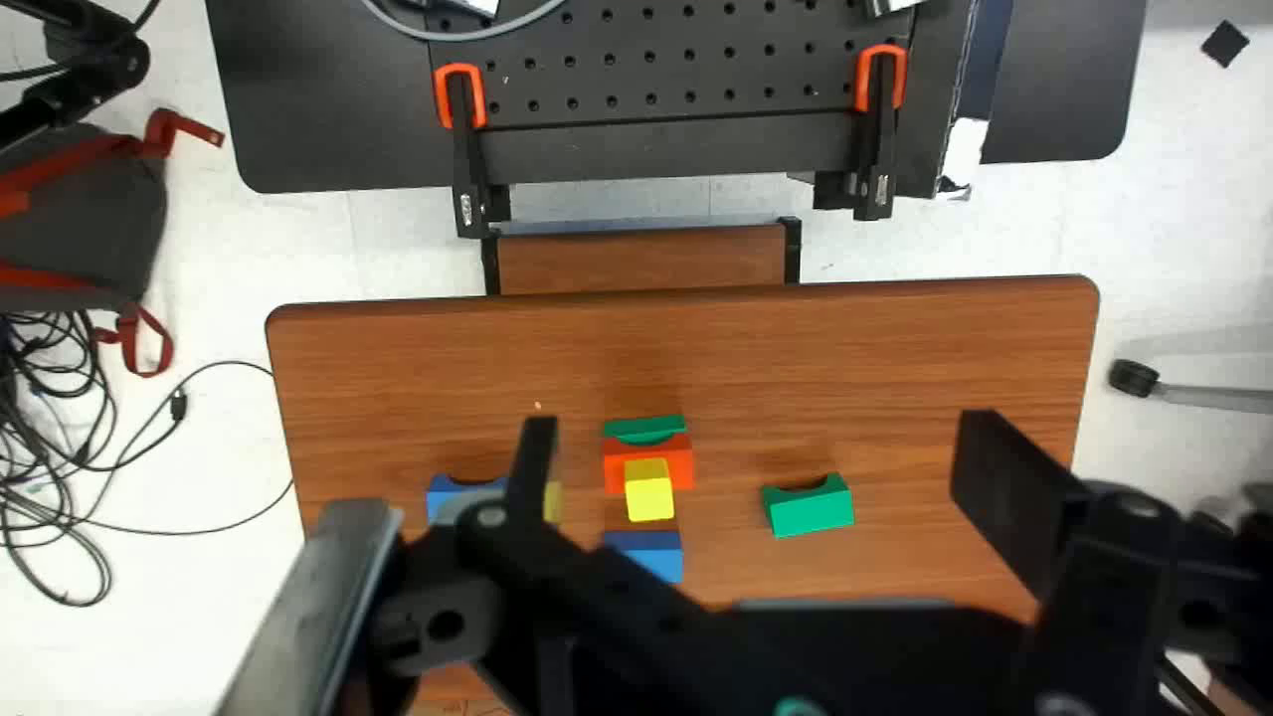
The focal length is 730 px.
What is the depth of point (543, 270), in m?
1.14
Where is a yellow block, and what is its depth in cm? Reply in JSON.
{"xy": [647, 478], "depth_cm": 46.4}
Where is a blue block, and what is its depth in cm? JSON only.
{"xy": [651, 545], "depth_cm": 55.6}
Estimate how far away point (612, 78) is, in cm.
48.0
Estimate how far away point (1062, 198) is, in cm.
119.6
